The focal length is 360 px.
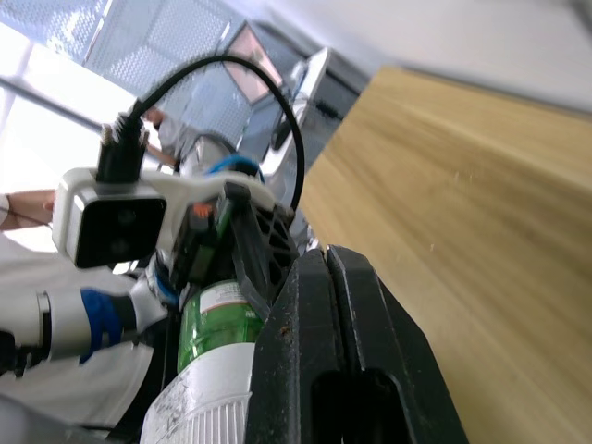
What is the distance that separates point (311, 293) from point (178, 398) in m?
0.06

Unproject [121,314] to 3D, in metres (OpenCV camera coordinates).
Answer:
(-0.163, 0.086, 0.333)

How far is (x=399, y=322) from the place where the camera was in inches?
2.63

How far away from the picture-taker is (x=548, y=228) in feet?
0.99

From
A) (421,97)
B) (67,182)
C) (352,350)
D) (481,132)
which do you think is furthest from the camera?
(421,97)

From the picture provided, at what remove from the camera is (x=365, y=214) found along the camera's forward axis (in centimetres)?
50.0

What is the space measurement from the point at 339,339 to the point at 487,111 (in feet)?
1.38

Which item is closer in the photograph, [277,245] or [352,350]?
[352,350]

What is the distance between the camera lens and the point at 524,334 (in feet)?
0.93

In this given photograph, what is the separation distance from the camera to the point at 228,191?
7.07 inches

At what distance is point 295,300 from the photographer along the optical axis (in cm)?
7.0

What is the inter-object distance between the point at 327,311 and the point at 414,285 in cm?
34.0

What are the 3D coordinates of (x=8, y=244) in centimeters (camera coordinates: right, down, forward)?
(-61.3, 4.7, 75.5)

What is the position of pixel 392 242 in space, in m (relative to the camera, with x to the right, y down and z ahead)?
(0.116, 0.025, 0.435)

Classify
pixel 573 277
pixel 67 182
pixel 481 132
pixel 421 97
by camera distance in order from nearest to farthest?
pixel 67 182
pixel 573 277
pixel 481 132
pixel 421 97

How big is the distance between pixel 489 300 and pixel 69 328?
36.3 cm

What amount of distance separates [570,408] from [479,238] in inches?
5.96

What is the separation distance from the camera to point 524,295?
294mm

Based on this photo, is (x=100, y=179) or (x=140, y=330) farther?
(x=140, y=330)

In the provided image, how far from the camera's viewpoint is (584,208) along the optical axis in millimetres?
289

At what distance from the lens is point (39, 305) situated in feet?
0.98

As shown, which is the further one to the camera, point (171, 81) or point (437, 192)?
point (437, 192)

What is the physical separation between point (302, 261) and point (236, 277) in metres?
0.11
